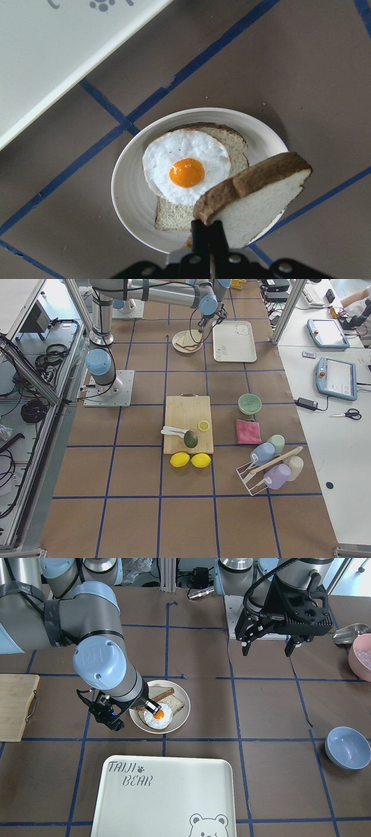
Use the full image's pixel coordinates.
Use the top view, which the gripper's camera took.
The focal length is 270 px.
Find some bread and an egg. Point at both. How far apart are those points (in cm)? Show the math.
Bread: pixel (255, 201), depth ≈ 16.9 cm
Egg: pixel (185, 169), depth ≈ 27.3 cm
Offset in the image plane ≈ 4.5 cm
Depth offset = 27.3 - 16.9 = 10.4 cm
Distance = sqrt(offset in the image plane^2 + depth offset^2) = sqrt(4.5^2 + 10.4^2) = 11.3 cm
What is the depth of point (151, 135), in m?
0.270
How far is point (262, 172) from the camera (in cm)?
16.6
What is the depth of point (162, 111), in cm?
27.8
